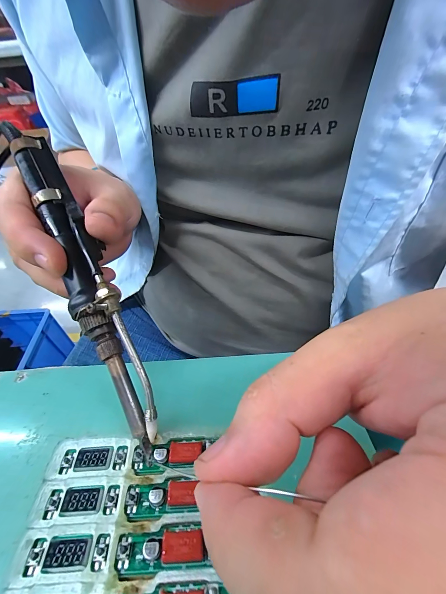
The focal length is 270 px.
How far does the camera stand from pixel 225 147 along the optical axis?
188 millimetres

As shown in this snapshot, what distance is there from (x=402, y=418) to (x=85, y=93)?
0.897 ft

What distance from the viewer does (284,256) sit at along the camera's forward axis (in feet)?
0.74

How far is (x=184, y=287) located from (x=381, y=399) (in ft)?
0.75

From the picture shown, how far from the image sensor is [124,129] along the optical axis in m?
0.20

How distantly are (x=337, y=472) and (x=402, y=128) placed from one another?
161 millimetres

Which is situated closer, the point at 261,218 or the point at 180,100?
the point at 180,100

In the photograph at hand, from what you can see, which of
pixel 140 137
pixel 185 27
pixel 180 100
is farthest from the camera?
pixel 140 137

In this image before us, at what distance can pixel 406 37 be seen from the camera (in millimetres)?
120

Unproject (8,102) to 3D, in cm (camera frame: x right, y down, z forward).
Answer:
(-162.1, -147.6, 194.7)

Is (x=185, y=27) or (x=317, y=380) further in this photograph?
(x=185, y=27)

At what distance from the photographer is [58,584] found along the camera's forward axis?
9.7cm

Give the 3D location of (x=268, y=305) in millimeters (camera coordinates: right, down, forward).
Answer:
(43, 7, 256)

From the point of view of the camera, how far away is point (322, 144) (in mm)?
172

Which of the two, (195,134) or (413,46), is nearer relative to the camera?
(413,46)

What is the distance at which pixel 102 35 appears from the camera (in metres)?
0.17

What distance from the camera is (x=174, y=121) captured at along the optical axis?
0.18 m

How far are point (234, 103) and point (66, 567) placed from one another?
0.24 m

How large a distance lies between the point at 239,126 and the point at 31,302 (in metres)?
1.52

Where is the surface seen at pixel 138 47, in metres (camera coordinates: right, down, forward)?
(-0.054, -0.159, 0.166)

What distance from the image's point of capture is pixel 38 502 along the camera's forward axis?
0.12 metres

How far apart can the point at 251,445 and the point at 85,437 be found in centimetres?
10.5

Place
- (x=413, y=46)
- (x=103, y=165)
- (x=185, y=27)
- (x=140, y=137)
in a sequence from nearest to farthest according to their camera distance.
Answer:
(x=413, y=46)
(x=185, y=27)
(x=140, y=137)
(x=103, y=165)
